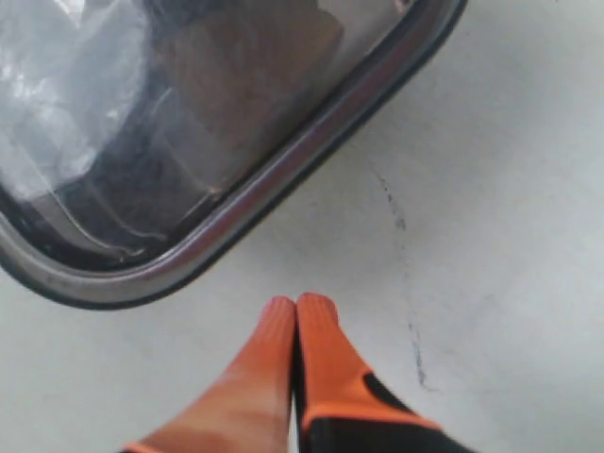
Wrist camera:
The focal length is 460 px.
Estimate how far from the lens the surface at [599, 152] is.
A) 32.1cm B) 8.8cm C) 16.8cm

C)

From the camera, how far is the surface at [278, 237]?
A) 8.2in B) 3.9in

A)

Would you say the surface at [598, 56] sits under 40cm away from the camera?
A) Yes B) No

A)

